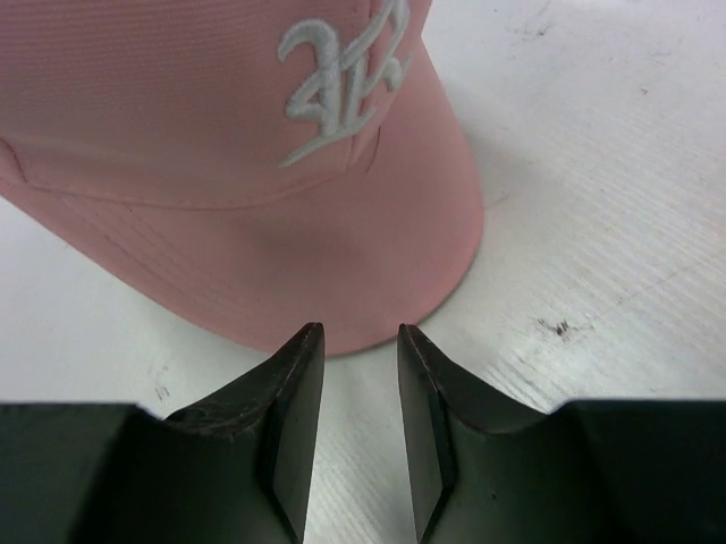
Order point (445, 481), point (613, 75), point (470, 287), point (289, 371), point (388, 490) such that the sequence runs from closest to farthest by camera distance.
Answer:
point (445, 481)
point (289, 371)
point (388, 490)
point (470, 287)
point (613, 75)

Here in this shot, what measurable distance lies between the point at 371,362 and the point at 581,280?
0.306 ft

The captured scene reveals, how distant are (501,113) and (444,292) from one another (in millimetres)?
103

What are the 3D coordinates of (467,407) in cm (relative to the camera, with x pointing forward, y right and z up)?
(7.6, 1.8, -2.4)

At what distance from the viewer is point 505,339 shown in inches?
7.12

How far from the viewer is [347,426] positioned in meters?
0.186

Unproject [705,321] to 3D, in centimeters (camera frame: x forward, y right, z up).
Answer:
(16.1, 12.6, -1.9)

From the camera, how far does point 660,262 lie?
0.174 m

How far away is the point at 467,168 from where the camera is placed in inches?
8.25

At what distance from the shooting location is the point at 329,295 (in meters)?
0.181

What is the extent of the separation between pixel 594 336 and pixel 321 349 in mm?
106

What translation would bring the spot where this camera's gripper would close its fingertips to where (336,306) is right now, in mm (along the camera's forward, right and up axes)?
(34, -7, 4)

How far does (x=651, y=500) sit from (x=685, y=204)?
19.4cm

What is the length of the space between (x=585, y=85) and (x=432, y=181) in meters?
0.101

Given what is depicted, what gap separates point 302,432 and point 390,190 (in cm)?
10.6

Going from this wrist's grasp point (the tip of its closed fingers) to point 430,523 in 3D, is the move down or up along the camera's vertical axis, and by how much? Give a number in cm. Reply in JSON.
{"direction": "down", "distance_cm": 2.6}

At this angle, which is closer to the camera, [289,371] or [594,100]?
[289,371]

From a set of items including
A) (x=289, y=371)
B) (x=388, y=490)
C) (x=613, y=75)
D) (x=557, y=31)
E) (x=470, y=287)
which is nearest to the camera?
(x=289, y=371)

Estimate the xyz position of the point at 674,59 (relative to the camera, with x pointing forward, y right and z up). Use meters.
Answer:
(0.210, 0.149, 0.100)

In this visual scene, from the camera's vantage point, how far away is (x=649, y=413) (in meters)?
0.032

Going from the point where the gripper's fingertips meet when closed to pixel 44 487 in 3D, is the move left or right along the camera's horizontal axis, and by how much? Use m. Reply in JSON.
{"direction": "left", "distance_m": 0.018}

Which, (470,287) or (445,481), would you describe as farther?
(470,287)

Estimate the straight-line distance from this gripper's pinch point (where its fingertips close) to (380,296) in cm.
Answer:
4.0

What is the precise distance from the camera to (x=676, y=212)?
180mm

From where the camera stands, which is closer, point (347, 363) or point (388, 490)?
point (388, 490)

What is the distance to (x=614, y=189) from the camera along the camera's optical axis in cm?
19.3

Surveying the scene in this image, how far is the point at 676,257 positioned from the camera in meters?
0.173
